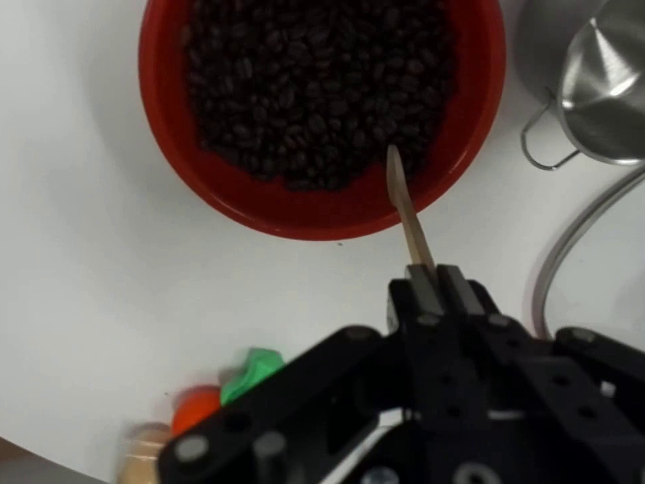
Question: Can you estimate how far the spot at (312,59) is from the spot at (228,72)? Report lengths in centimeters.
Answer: Straight line: 4.4 centimeters.

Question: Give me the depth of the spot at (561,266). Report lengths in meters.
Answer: About 0.353 meters.

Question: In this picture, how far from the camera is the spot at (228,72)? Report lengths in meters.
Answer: Its depth is about 0.262 meters.

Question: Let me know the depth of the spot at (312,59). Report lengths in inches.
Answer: The depth is 10.1 inches.

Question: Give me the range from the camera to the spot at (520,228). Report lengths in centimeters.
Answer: Looks like 34.1 centimeters.

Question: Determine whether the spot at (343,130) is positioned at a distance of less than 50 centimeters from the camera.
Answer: Yes.

